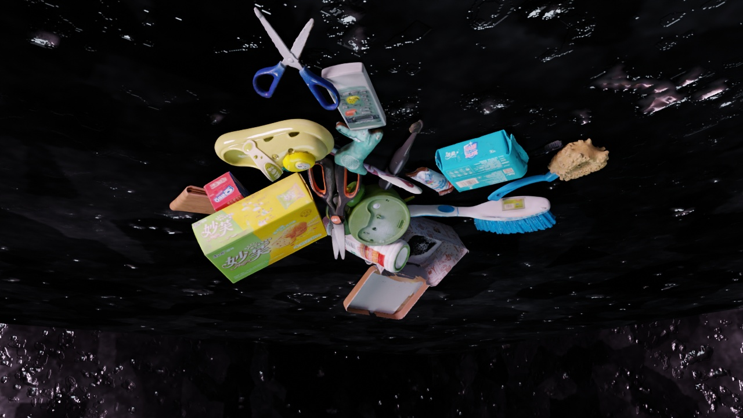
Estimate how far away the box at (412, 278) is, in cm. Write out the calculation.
Edges: (447, 225), (362, 314)
Physical size across the view: about 27.4 cm
Size in pixels = sqrt((447 - 362)^2 + (314 - 225)^2) = 123 px
Focal length: about 530 px
Depth = focal length * physical size / size in pixels = 530 * 27.4 / 123 = 118.1 cm
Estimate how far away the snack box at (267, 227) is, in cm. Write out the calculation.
Edges: (205, 256), (314, 202)
Physical size across the view: about 22.3 cm
Size in pixels = sqrt((314 - 205)^2 + (256 - 202)^2) = 122 px
Depth = focal length * physical size / size in pixels = 530 * 22.3 / 122 = 96.9 cm
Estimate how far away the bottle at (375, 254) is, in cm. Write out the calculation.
Edges: (326, 231), (409, 255)
Physical size across the view: about 17.6 cm
Size in pixels = sqrt((409 - 326)^2 + (255 - 231)^2) = 86 px
Depth = focal length * physical size / size in pixels = 530 * 17.6 / 86 = 108.5 cm
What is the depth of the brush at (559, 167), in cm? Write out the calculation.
Edges: (487, 198), (608, 154)
Physical size across the view: about 22.7 cm
Size in pixels = sqrt((608 - 487)^2 + (198 - 154)^2) = 129 px
Depth = focal length * physical size / size in pixels = 530 * 22.7 / 129 = 93.3 cm
